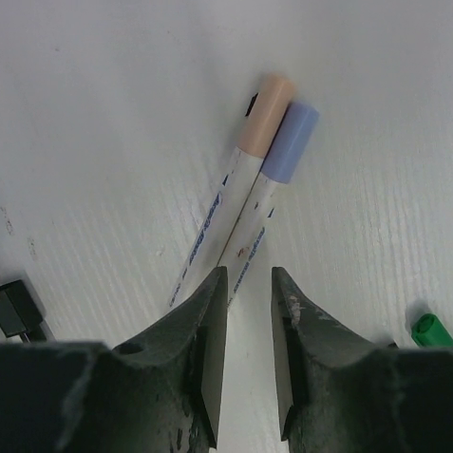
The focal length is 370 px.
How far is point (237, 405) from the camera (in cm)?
18.8
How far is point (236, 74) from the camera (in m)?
0.143
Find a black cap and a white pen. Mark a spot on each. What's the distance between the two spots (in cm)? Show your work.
Black cap: at (10, 303), depth ≈ 16.4 cm
White pen: at (301, 116), depth ≈ 14.0 cm
Gap across the image ≈ 14.8 cm
Depth gap = 16.4 − 14.0 = 2.4 cm
Total distance = √(gap across the image² + depth gap²) = √(14.8² + 2.4²) = 15.0 cm
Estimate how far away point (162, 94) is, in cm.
14.6
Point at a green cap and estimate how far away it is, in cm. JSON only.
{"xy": [430, 333], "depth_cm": 16.0}
